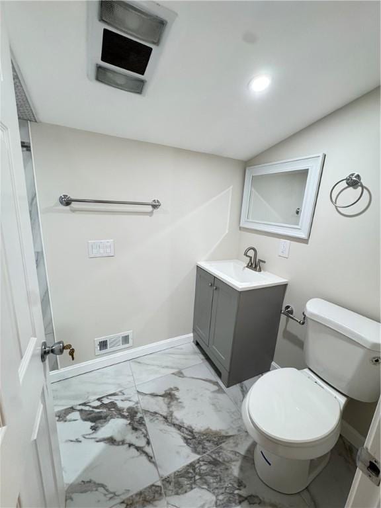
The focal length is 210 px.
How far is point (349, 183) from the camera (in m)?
1.231
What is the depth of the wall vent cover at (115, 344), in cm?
185.2
